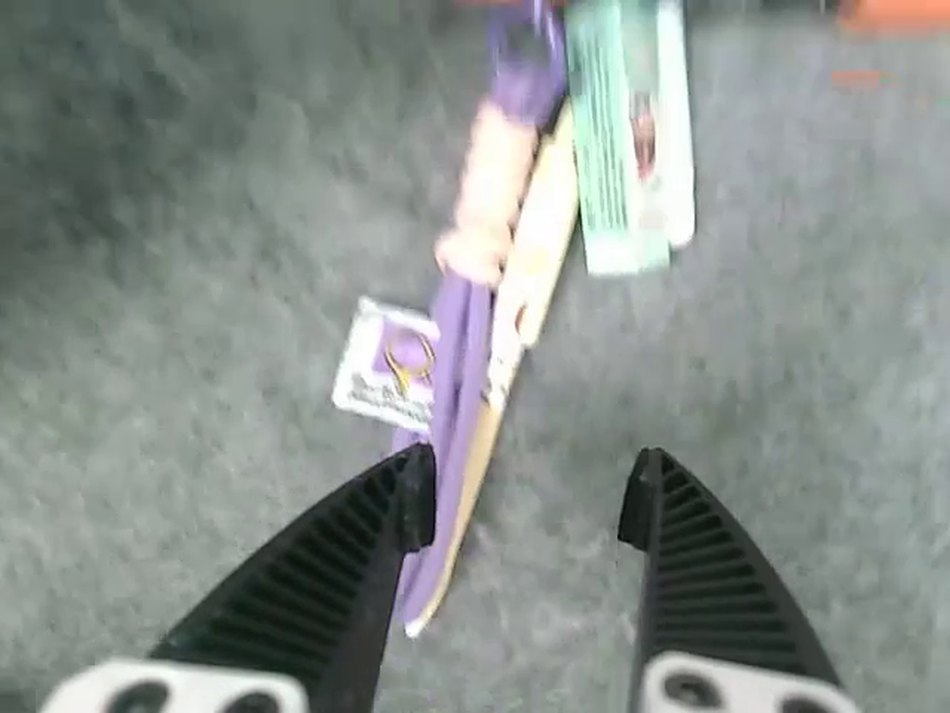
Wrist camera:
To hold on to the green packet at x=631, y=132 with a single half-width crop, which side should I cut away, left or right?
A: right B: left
B: left
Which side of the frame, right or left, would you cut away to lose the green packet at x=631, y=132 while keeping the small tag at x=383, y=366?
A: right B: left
A: right
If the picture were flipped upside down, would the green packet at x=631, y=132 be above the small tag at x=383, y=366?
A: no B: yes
A: no
